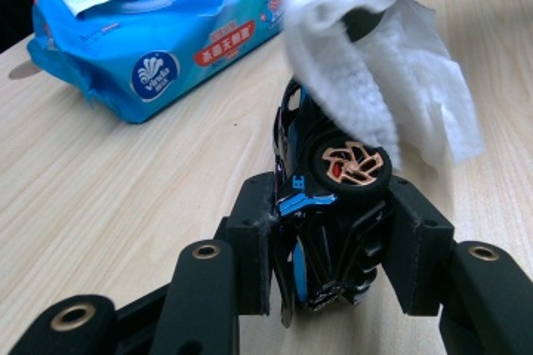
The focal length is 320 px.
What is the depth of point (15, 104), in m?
0.287
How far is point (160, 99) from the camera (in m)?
0.230
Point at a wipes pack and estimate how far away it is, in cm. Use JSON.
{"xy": [133, 49], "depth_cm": 20.6}
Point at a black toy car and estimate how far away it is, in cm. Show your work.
Pixel: (333, 172)
Endpoints: (275, 195), (384, 193)
Size in the image = sqrt((384 - 275)**2 + (195 - 193)**2) = 109 px
Real size ~ 2.8 cm
Distance from the camera = focal length * real size / size in the image = 320 * 2.8 / 109 = 8.2 cm
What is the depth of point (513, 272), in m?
0.061
